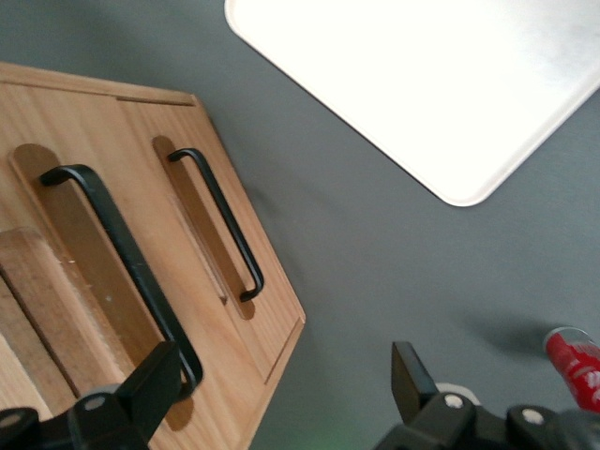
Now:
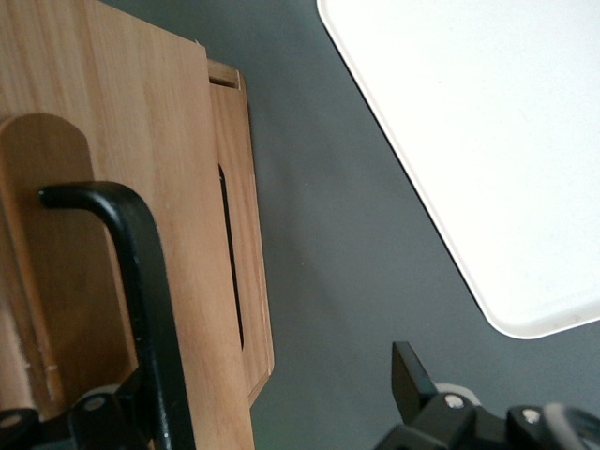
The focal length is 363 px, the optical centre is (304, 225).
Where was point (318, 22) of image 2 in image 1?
[232, 34]
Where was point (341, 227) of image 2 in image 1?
[311, 178]
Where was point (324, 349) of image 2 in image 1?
[338, 282]
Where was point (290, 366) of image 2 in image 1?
[317, 309]
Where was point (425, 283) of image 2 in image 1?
[389, 194]
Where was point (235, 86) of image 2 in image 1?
[194, 105]
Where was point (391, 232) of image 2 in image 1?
[348, 166]
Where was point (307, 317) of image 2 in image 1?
[315, 262]
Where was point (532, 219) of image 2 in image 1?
[442, 112]
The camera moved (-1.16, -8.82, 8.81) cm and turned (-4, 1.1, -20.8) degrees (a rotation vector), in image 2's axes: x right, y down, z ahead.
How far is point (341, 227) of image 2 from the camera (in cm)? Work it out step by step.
Match in image 1: (311, 178)
Lens distortion: small
With the camera's turn undone = (311, 178) rotated by (4, -1.1, 20.8) degrees = (325, 157)
Disparity in y = 157 - 227 = -70 px
Pixels from centre = 157 - 225 = -68 px
Depth = (focal length * move down - pixels from centre * move ahead) / disparity = (363 * (-8.82) - (-68) * 8.81) / (-70) = (-3201.66 - (-599.08)) / (-70) = -2602.58 / (-70) = 37.2 cm
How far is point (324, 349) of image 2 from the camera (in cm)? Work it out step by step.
Match in image 1: (338, 282)
Lens distortion: small
With the camera's turn undone = (338, 282) rotated by (4, -1.1, 20.8) degrees = (313, 264)
Disparity in y = 264 - 349 = -85 px
Pixels from centre = 264 - 225 = 39 px
Depth = (focal length * move down - pixels from centre * move ahead) / disparity = (363 * (-8.82) - 39 * 8.81) / (-85) = (-3201.66 - 343.59) / (-85) = -3545.25 / (-85) = 41.7 cm
